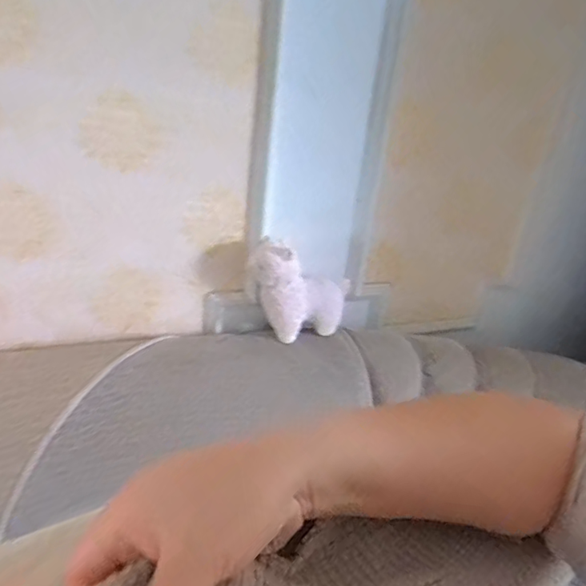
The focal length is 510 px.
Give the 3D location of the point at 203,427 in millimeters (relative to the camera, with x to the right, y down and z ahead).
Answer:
(-163, 246, 931)

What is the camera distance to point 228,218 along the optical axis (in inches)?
41.84

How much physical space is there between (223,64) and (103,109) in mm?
230

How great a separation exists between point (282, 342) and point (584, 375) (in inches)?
25.98

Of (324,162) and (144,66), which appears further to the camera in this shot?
(324,162)

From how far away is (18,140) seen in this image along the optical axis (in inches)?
34.23

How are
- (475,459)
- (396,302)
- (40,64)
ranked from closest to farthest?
(475,459) → (40,64) → (396,302)

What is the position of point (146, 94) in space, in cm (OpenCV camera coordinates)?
(-26.5, -36.0, 92.8)

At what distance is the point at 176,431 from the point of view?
915mm

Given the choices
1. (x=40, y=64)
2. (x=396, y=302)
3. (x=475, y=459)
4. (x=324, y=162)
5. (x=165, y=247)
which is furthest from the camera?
(x=396, y=302)

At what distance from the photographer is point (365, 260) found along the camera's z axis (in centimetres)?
121.1

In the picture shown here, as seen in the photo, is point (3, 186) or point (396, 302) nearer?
point (3, 186)

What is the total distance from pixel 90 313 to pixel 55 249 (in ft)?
0.449

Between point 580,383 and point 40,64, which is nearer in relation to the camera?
point 40,64

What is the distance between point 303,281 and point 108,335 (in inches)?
16.05

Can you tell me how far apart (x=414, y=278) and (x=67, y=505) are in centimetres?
87.8

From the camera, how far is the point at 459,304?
129.4 cm

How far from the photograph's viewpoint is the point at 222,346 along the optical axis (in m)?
1.009

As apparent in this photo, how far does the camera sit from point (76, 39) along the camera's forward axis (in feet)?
2.789

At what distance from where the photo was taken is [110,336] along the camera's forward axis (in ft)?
3.342

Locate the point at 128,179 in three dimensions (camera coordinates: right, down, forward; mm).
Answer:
(-311, -214, 966)

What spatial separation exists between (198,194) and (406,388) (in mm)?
586

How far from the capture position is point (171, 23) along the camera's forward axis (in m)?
0.885
